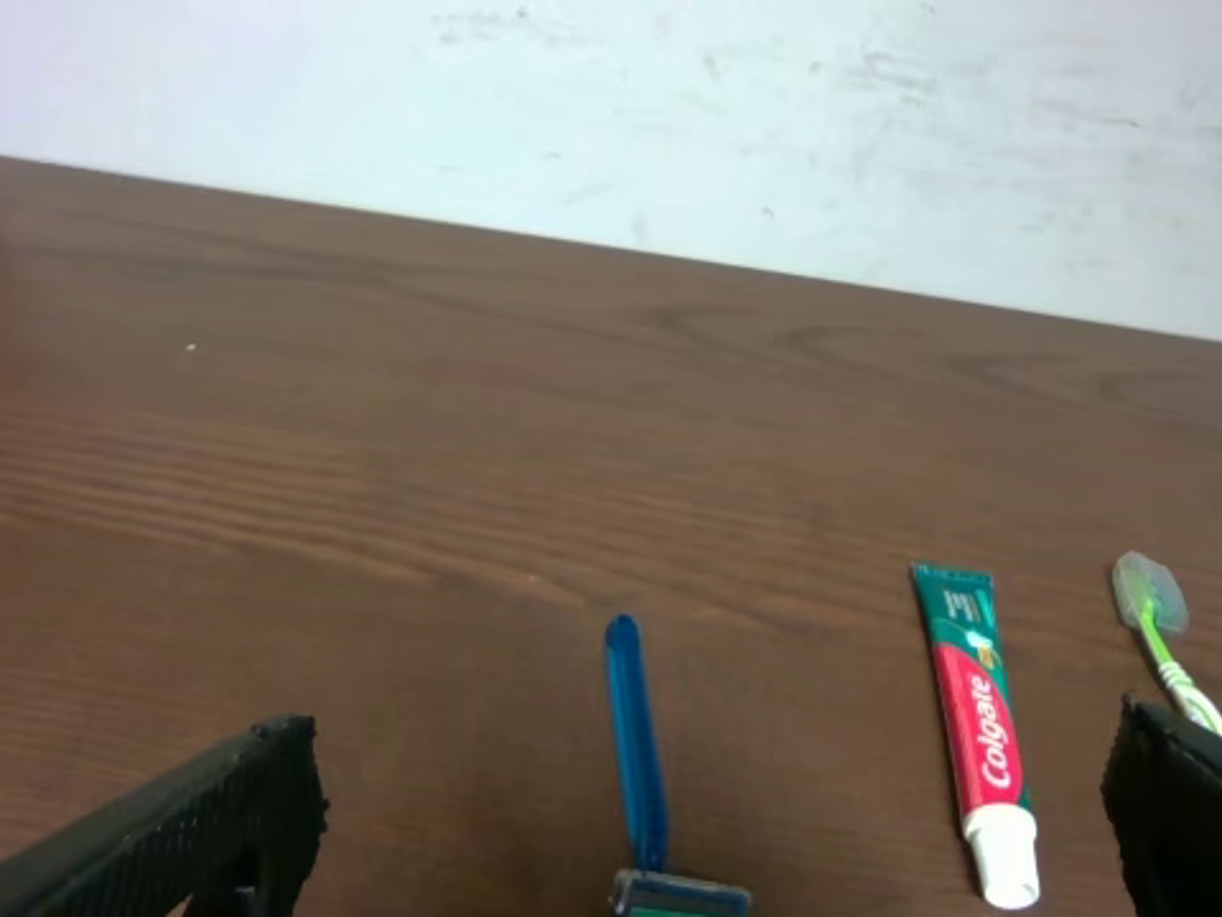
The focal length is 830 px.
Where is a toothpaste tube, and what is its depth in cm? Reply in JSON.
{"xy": [955, 589], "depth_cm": 34.0}
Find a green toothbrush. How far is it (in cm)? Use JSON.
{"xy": [1154, 610], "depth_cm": 34.7}
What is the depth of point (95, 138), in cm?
56.8
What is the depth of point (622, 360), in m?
0.47
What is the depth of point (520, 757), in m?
0.27
